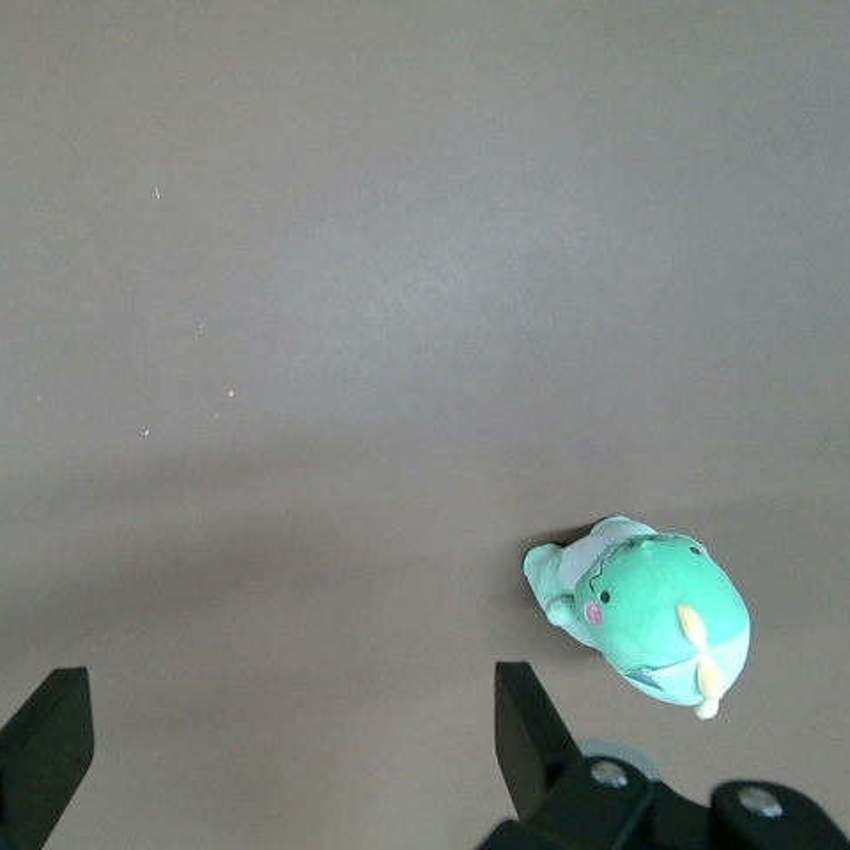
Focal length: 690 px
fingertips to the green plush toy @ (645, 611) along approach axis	0.258 meters
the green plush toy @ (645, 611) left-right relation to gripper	right
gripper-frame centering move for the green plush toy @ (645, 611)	right 0.208 meters, down 0.088 meters
